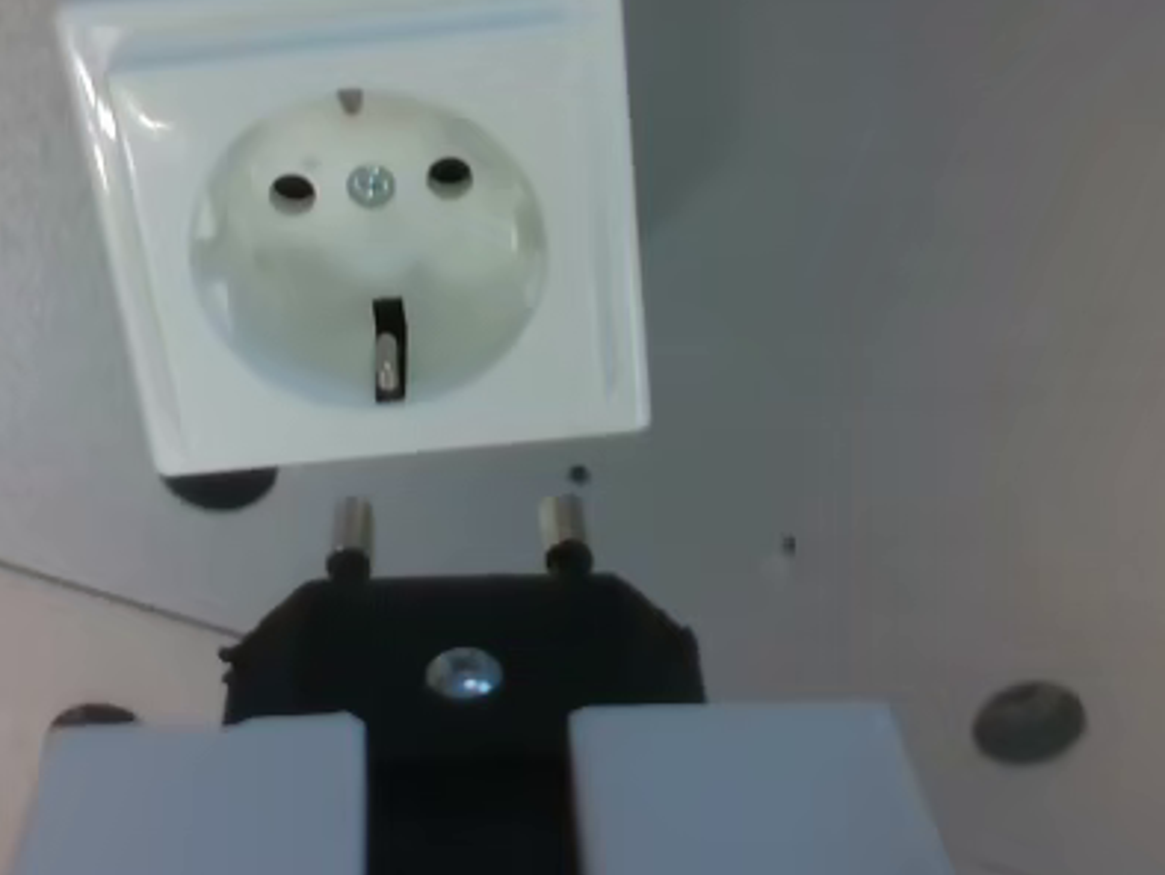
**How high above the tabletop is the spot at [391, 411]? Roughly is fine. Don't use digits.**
forty-nine millimetres

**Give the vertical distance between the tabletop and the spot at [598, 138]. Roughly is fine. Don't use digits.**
forty-eight millimetres

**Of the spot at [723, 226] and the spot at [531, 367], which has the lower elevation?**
the spot at [723, 226]

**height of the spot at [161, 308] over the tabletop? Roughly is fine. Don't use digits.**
forty-eight millimetres

